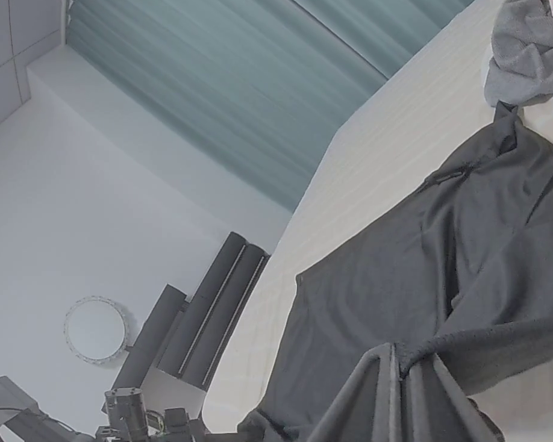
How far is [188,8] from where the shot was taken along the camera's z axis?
1.817 m

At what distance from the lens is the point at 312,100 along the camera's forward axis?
194.5cm

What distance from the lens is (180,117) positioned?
2639 millimetres

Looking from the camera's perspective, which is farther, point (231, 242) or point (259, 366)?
point (231, 242)

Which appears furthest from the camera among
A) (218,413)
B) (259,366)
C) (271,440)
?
(218,413)

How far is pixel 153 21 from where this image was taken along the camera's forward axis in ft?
6.610

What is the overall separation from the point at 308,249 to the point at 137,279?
7.277ft

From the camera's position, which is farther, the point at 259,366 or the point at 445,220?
the point at 259,366

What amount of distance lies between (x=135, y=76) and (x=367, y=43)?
77.78 inches

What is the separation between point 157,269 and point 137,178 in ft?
2.524

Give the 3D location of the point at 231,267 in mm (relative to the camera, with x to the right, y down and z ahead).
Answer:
(-374, 380, 2672)

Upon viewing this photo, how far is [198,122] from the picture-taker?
2589mm

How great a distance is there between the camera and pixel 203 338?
2.357 metres

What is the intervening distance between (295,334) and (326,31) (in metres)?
1.589

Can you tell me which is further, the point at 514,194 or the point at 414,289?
the point at 414,289

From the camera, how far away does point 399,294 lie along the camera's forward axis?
358 millimetres

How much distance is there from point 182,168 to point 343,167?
2.017 m

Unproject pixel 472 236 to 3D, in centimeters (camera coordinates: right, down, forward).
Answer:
(20.5, 2.0, 28.8)

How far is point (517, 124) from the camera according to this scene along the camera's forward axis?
253mm

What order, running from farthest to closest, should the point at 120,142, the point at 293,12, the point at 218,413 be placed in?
the point at 120,142
the point at 293,12
the point at 218,413

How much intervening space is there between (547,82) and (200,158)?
2769 millimetres

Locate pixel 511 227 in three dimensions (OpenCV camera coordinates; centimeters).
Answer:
(21.7, 1.1, 23.8)

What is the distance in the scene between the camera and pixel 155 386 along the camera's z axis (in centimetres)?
234.1
